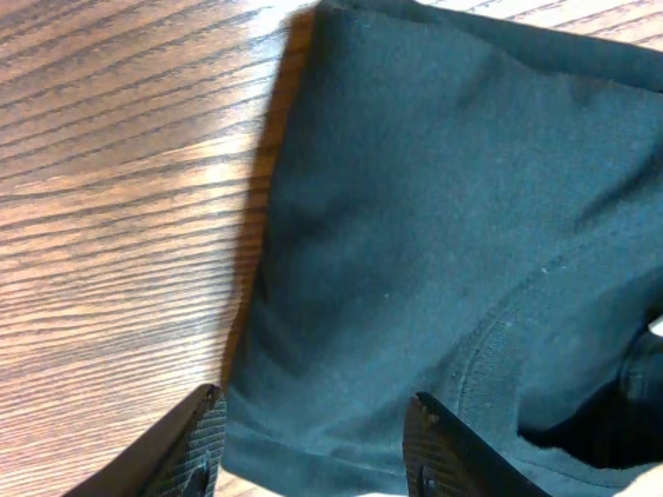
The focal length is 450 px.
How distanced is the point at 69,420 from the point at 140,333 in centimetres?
6.3

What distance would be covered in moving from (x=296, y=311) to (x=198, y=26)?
10.1 cm

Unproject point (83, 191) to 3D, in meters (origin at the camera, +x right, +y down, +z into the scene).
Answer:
(-0.089, -0.021, 0.158)

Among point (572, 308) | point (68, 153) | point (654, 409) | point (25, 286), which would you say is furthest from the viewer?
point (654, 409)

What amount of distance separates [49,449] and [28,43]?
18.6 cm

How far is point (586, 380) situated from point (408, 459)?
17.4 centimetres

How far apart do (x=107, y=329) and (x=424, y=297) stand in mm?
132

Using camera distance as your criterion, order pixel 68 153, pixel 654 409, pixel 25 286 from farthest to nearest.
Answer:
pixel 654 409 > pixel 25 286 > pixel 68 153

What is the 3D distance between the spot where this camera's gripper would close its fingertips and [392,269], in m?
0.072

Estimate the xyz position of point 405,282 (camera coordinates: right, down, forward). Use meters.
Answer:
(0.026, 0.012, 0.159)

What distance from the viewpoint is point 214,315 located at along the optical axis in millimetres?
195

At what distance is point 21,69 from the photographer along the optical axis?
0.137 meters

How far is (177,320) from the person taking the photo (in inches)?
7.57

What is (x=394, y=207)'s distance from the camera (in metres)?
0.151

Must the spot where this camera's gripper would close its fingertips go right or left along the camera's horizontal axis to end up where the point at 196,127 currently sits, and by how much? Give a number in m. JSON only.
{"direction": "left", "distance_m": 0.043}

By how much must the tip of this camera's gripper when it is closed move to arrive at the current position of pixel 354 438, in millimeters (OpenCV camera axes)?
(14, 47, 97)

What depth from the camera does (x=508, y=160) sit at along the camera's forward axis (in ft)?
0.503

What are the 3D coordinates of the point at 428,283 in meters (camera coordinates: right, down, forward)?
(0.034, 0.013, 0.161)

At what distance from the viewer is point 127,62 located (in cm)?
14.2

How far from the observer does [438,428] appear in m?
0.074

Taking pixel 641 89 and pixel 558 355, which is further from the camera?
pixel 558 355

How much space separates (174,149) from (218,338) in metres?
0.087

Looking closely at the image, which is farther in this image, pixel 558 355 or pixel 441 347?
pixel 558 355

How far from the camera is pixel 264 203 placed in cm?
17.4

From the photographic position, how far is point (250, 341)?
18.2cm

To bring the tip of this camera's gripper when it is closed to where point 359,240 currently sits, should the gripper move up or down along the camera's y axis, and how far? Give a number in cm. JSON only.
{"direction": "up", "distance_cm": 3.7}

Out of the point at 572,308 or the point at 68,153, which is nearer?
the point at 68,153
